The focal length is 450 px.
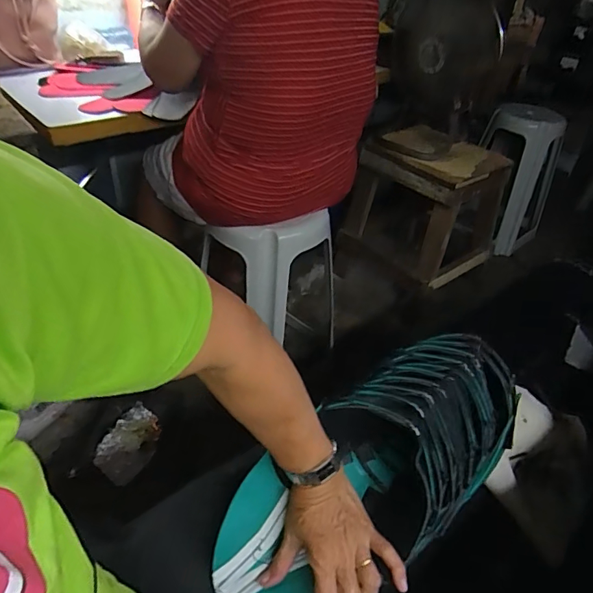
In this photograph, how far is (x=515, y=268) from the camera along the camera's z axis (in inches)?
65.78

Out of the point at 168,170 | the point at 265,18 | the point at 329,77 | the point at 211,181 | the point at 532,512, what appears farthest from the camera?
the point at 168,170

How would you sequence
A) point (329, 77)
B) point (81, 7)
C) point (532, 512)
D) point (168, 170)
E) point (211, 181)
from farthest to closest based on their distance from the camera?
point (81, 7) → point (168, 170) → point (211, 181) → point (329, 77) → point (532, 512)

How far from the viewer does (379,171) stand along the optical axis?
4.624ft

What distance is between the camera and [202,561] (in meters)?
0.515

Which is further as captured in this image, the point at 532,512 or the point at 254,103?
the point at 254,103

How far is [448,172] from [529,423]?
32.22 inches

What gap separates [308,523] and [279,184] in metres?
0.614

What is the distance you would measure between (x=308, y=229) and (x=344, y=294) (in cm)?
87.5

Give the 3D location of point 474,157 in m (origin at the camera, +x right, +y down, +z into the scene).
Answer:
(0.542, -0.424, 1.338)

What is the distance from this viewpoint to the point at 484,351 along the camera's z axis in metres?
0.587

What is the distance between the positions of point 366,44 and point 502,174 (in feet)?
2.105

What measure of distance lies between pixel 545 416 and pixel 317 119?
2.070ft

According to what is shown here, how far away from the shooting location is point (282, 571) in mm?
466

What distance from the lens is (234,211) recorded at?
2.997 feet

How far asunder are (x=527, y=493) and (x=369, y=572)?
24.8 centimetres

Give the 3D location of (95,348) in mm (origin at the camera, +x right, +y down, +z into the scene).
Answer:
(-98, 25, 221)

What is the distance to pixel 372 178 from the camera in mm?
1440

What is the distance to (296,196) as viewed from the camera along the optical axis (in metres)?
0.910

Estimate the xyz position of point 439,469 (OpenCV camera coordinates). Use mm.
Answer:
(144, 174, 451)

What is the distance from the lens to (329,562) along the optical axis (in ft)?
1.425

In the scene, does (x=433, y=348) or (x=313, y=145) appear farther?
(x=313, y=145)

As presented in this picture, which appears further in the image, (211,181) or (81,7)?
(81,7)
